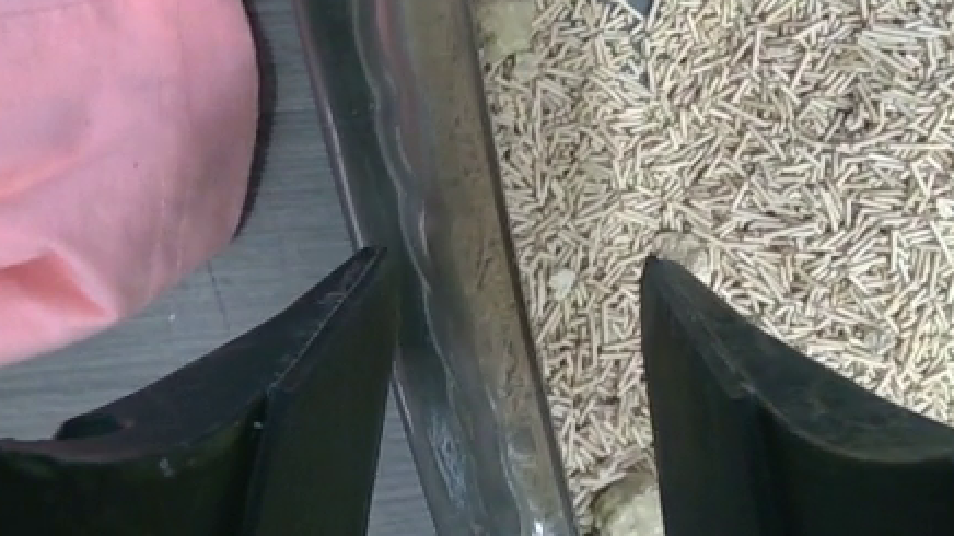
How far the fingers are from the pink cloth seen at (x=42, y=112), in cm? 13.0
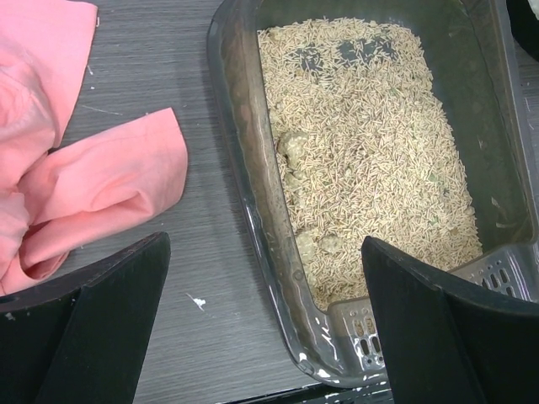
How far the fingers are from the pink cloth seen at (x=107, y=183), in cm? 19.2
